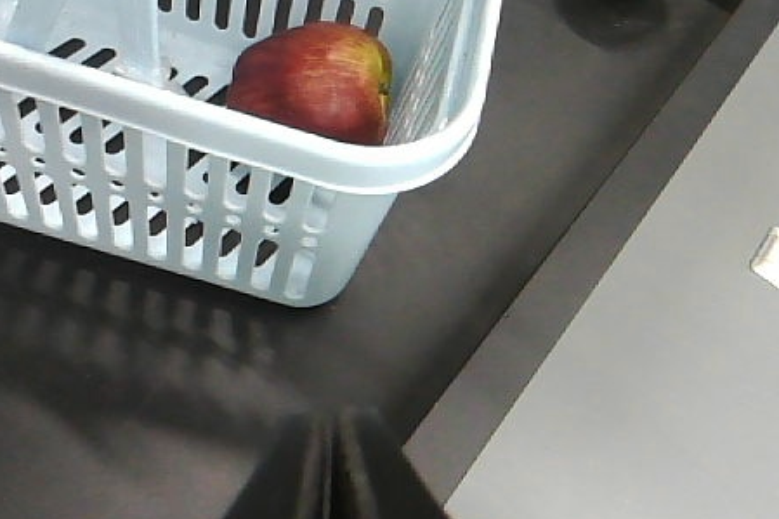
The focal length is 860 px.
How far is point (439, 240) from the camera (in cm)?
45.3
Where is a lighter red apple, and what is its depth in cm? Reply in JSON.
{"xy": [318, 78], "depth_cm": 39.4}
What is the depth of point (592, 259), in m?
0.38
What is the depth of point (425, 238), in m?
0.45
